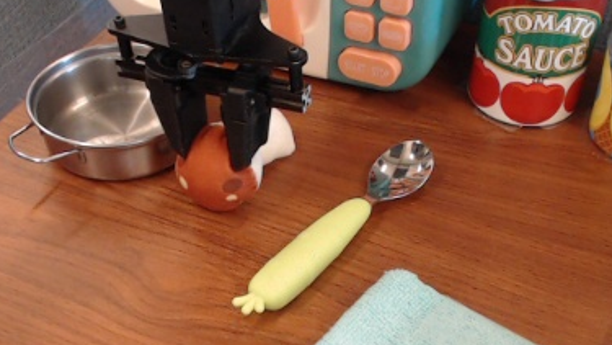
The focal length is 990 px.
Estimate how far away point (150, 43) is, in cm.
46.5
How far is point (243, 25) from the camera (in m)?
0.47
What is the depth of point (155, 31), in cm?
46.8
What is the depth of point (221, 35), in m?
0.45
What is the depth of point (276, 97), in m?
0.46
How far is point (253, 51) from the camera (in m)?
0.45
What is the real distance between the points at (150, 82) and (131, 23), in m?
0.03
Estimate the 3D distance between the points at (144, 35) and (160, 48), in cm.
1.1
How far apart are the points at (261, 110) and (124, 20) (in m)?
0.08
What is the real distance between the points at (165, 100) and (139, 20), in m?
0.04
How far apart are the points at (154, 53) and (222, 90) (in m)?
0.04
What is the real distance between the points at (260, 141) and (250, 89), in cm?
4.9
